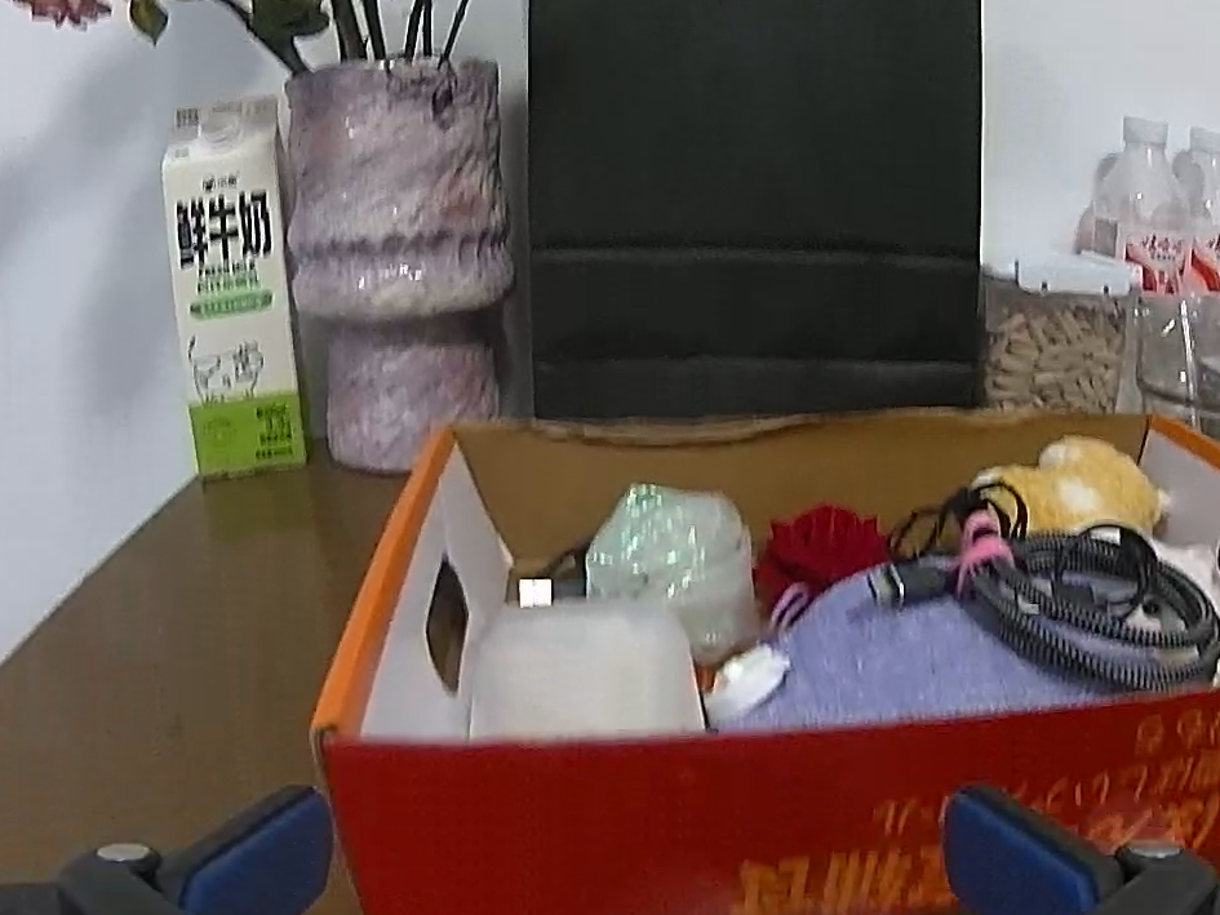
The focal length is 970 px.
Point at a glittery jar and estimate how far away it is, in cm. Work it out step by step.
Location: (669, 551)
Opposite edges: (608, 517), (758, 608)
Size in the image = √((758 − 608)² + (608 − 517)²) = 175 px
Real size ≈ 6.1 cm
Distance from the camera = focal length × real size ÷ size in the image = 970 × 6.1 ÷ 175 = 33.8 cm
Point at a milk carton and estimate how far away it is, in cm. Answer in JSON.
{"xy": [236, 300], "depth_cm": 53.5}
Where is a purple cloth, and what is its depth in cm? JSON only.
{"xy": [908, 674], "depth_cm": 26.5}
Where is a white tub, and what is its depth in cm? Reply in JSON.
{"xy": [585, 674], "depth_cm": 27.6}
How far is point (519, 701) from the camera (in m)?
0.270
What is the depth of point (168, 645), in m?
0.372
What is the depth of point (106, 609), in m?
0.406
